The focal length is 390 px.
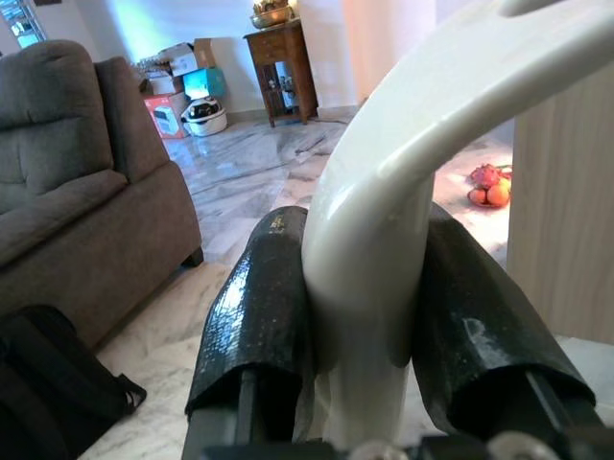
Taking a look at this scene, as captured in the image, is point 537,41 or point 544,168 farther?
point 544,168

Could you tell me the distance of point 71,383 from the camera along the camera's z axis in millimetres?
983

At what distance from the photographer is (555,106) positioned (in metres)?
0.70

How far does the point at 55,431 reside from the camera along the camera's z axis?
93.7 centimetres

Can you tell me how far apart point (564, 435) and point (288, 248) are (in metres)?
0.06

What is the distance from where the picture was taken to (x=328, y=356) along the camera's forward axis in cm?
7.3

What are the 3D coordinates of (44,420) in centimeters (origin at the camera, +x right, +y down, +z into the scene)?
(-62.8, 46.7, 92.6)

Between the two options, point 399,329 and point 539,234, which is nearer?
point 399,329

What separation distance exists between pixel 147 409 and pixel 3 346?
0.39 metres

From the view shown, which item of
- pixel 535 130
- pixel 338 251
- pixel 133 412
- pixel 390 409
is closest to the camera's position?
pixel 338 251

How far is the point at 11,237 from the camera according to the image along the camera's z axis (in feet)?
3.19

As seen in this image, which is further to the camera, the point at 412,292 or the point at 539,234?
the point at 539,234

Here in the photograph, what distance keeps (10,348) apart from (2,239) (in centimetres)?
26.6

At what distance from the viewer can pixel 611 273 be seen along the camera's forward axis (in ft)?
2.69

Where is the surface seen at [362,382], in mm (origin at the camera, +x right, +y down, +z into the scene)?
(11, 31, 77)

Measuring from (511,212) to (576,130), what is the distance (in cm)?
20.9

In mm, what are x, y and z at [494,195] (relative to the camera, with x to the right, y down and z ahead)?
(687, -110, 1421)

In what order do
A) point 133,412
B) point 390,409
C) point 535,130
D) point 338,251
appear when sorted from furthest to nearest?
1. point 133,412
2. point 535,130
3. point 390,409
4. point 338,251

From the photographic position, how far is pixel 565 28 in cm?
6.2

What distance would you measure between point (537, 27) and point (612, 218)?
899 mm

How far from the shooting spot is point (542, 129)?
2.411 feet

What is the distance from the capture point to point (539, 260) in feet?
2.88
